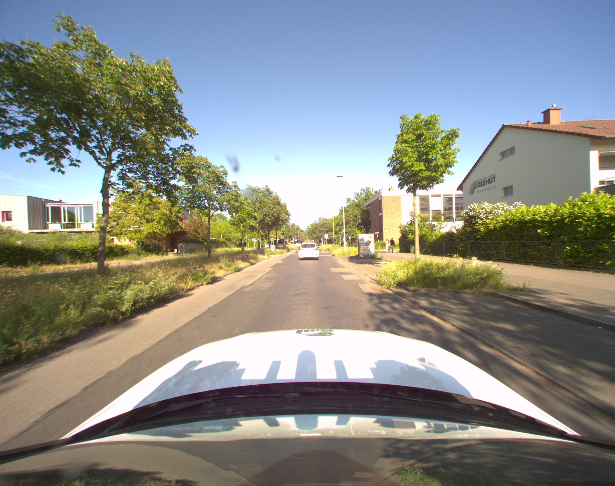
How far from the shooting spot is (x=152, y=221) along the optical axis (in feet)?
74.8

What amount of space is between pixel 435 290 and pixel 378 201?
131ft

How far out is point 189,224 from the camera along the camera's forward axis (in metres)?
34.2

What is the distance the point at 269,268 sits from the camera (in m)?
13.9

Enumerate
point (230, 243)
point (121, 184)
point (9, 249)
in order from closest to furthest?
1. point (121, 184)
2. point (9, 249)
3. point (230, 243)

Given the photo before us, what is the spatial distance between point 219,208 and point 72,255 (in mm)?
10516

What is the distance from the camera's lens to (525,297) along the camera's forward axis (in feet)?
16.7

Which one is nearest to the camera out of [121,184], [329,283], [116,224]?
[329,283]

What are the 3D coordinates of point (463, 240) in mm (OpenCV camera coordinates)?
(9712, -98, 14736)

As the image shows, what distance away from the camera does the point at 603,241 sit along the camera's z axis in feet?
25.3

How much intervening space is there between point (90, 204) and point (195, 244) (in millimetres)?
14196

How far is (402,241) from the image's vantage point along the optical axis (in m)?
23.3

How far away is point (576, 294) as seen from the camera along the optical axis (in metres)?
5.20

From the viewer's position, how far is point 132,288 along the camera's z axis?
549cm

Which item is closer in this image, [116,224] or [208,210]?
[208,210]

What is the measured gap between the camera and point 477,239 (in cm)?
1349

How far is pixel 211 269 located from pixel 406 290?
9083mm

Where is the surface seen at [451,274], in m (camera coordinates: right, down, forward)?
(4.06, 0.95, 6.68)

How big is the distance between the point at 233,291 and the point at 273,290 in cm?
140

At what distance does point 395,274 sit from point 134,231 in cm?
2320

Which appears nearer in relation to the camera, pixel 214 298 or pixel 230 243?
pixel 214 298

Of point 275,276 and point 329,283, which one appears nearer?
point 329,283

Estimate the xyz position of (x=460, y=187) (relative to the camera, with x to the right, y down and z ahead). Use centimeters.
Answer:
(1413, -507, 2188)
